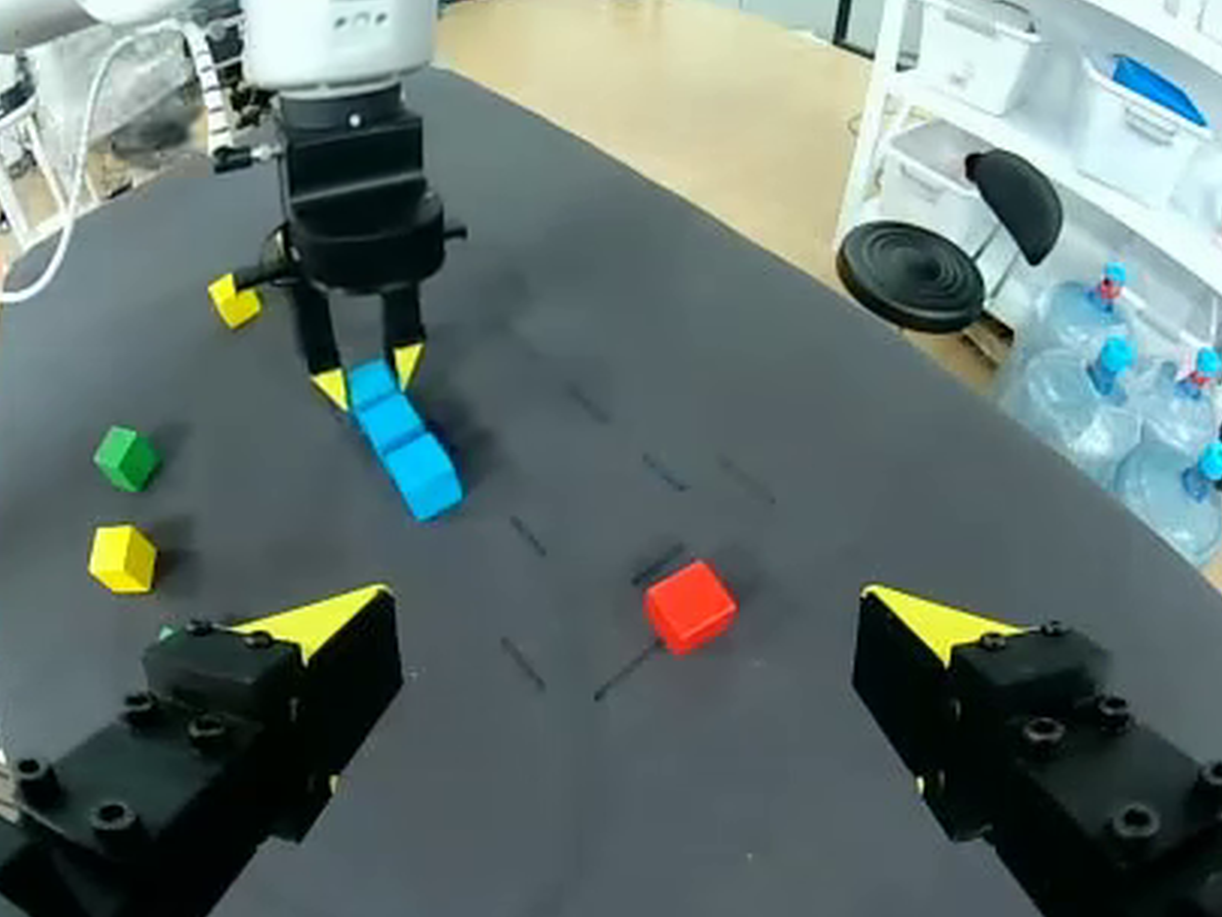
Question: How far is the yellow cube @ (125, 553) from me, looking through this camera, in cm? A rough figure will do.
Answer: 26cm

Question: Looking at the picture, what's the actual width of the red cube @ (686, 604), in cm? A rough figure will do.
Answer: 3cm

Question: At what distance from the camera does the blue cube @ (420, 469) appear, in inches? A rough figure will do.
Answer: 13in

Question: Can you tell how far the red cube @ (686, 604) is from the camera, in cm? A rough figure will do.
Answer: 28cm

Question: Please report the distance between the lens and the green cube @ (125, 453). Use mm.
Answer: 310mm

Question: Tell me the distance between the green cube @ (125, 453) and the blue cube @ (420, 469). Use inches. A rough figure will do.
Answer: 9in

